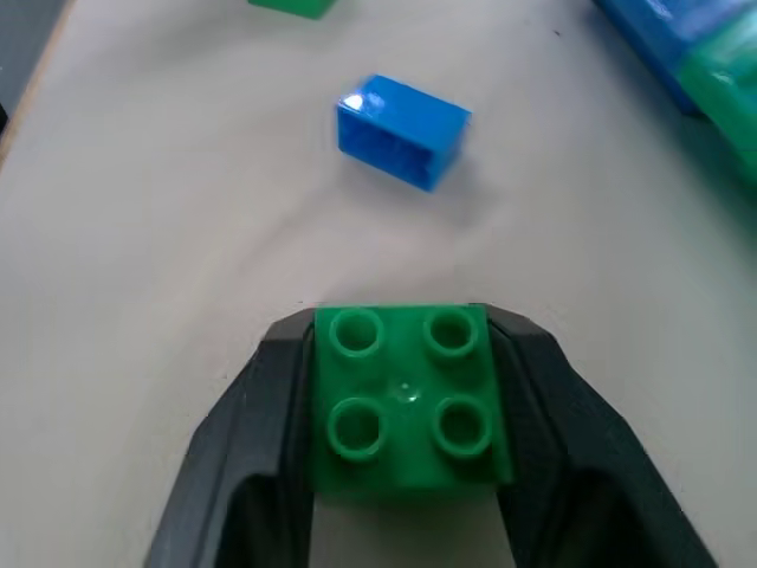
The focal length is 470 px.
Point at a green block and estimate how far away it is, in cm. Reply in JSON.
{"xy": [408, 425], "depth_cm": 7.3}
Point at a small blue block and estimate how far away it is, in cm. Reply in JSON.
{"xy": [395, 127], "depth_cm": 11.4}
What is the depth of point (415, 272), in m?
0.114
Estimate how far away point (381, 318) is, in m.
0.081
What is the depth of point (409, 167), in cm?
12.2
